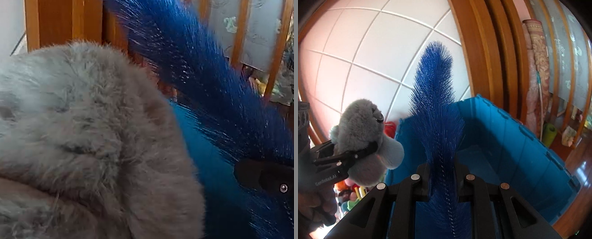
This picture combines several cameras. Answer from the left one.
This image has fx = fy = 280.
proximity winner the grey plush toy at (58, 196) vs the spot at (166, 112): The grey plush toy at (58, 196).
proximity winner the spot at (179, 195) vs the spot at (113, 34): The spot at (179, 195).
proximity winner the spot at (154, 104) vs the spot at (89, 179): The spot at (89, 179).
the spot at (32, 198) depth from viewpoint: 63 mm.
